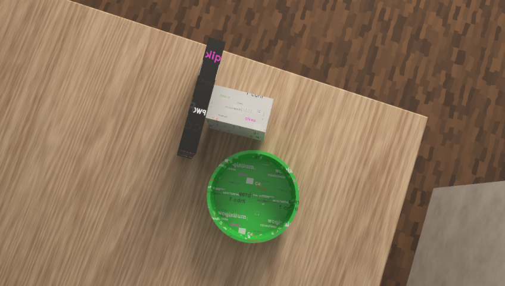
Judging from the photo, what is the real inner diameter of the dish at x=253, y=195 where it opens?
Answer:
12.2 centimetres
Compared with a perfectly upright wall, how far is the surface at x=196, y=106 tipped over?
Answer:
79°
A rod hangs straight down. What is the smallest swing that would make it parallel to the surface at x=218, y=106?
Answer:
90°
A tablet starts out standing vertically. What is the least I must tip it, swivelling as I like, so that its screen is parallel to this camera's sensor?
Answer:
82°
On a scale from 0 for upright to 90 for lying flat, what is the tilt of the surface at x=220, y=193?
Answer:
90°
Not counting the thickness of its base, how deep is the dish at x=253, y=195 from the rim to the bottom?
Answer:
4.2 centimetres
